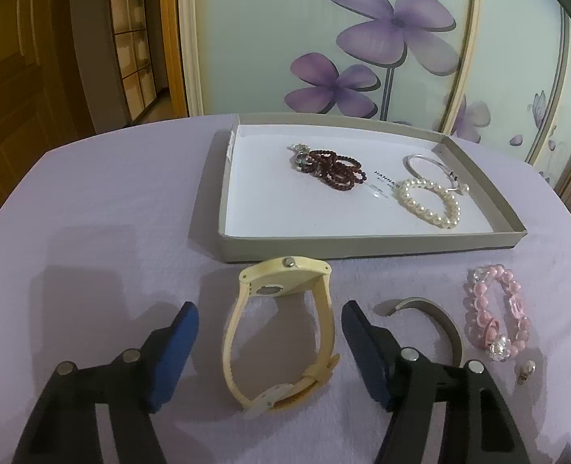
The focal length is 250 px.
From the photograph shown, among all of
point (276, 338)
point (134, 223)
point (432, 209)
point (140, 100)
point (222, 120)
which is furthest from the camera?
point (140, 100)

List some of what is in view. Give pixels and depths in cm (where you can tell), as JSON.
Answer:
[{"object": "dark red beaded strand", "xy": [329, 168]}, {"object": "grey curved band", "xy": [434, 316]}, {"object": "table", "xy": [90, 222], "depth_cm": 17.4}]

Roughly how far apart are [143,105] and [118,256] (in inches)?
119.50

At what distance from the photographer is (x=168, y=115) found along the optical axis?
2.296 m

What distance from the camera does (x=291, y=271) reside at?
11.6 centimetres

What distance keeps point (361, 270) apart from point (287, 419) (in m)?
0.103

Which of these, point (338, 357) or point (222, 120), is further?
point (222, 120)

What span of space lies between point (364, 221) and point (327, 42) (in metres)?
0.578

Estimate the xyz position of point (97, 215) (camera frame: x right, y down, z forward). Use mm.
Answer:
(-171, -17, 180)

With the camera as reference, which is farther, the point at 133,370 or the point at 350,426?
the point at 350,426

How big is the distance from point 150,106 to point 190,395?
3327 mm

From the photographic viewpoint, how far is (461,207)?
0.220 metres

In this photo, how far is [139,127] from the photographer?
307 mm

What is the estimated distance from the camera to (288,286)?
13.1cm

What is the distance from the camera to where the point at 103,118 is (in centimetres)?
146.9

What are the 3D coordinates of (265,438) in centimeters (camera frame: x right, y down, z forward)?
(-0.8, 9.9, 8.9)

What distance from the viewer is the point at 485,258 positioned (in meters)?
0.174

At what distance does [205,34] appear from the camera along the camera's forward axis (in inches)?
17.75
